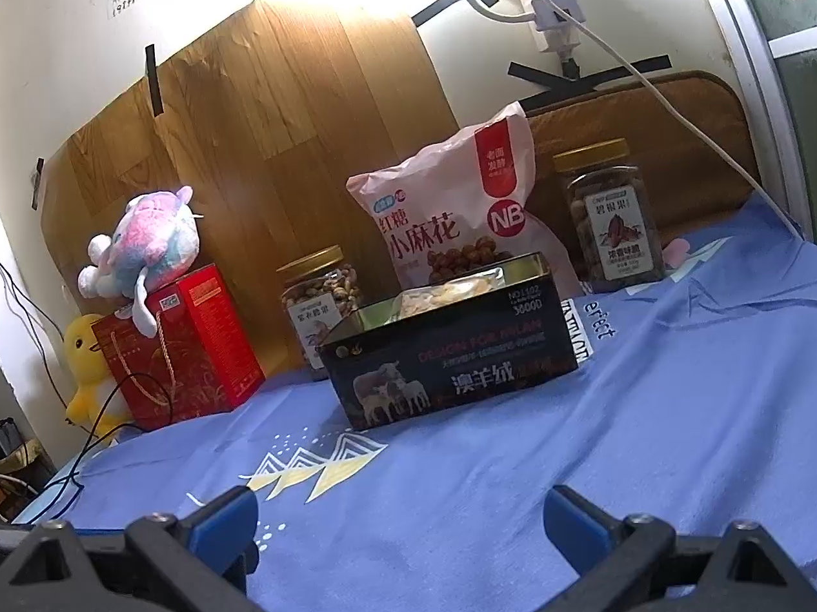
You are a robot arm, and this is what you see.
Input: If x were measured rightward from the left edge, which of the plush toy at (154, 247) and the image centre would have the higher x, the centre or the object?
Output: the centre
Input: When adding a border on one side to centre the plush toy, which side gets the border, right or left?
Output: left
